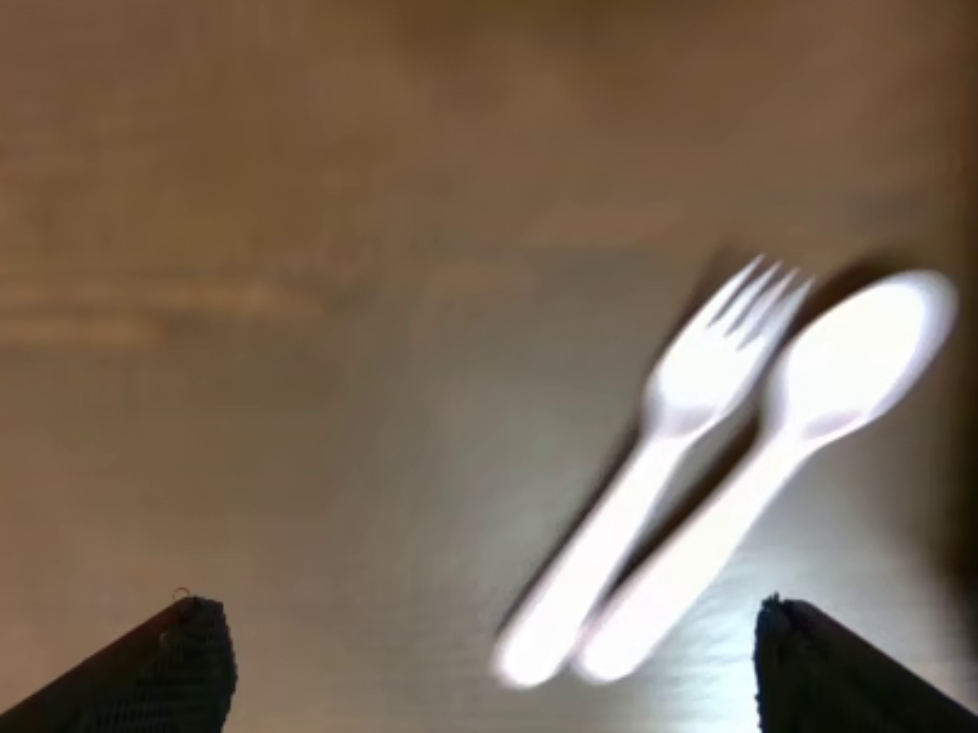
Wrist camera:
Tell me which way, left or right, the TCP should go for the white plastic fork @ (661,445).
Right

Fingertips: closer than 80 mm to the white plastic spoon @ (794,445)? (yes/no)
No

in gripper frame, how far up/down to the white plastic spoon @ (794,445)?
Down: 56 mm

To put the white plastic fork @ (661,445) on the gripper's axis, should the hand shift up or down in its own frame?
Down

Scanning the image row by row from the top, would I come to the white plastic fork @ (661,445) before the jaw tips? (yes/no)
Yes

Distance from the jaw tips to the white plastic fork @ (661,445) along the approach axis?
Approx. 141 mm

